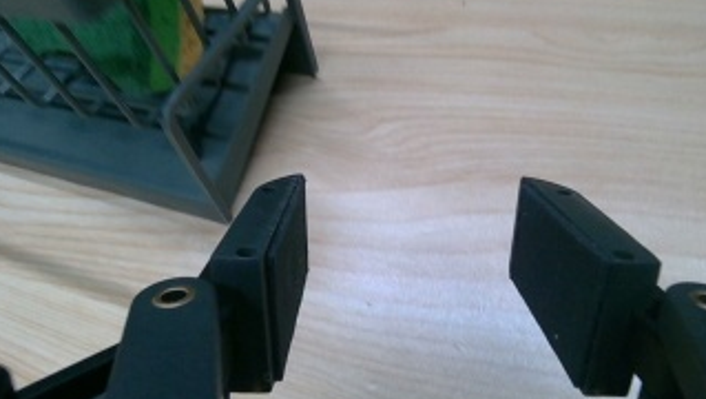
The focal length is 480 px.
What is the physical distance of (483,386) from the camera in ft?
0.484

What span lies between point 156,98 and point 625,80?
0.680 feet

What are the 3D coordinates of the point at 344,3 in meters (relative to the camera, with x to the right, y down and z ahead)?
(-0.005, -0.115, 0.282)

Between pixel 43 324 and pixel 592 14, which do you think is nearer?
pixel 43 324

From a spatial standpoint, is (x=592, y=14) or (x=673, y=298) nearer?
(x=673, y=298)

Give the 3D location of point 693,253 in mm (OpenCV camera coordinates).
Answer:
(116, 18, 158)

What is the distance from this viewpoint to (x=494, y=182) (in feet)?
0.624

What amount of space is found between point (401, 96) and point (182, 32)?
99 millimetres

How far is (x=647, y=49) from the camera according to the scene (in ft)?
0.711

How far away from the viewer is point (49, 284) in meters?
0.201

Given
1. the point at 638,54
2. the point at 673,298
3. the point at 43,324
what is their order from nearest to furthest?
1. the point at 673,298
2. the point at 43,324
3. the point at 638,54

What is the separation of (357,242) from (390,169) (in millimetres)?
37

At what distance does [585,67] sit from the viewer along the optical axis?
21.7cm

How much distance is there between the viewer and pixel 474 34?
0.803 ft

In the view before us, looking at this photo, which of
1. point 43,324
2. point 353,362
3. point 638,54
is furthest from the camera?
point 638,54

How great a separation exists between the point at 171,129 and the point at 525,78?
0.156 metres

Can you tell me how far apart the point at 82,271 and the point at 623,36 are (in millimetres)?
265

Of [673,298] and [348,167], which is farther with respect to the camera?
[348,167]

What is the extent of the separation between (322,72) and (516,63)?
0.318 ft

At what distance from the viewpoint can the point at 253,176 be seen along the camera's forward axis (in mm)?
215

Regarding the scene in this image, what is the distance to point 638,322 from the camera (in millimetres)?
73

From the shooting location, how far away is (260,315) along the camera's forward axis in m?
0.076

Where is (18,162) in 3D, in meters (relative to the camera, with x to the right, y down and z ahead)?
(-0.163, -0.018, 0.240)
